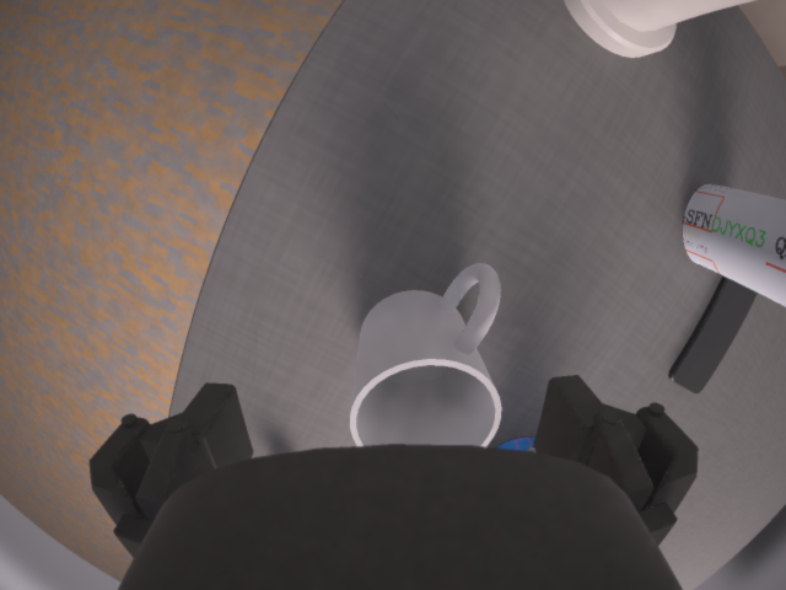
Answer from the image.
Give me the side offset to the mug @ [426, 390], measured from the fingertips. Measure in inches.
right 1.0
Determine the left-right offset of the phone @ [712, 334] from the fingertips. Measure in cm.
right 29.6
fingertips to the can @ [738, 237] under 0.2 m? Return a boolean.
False
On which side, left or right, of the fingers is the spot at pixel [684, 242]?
right
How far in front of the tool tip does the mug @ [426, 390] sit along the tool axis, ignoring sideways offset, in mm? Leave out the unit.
124
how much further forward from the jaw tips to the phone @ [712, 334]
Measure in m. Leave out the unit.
0.131
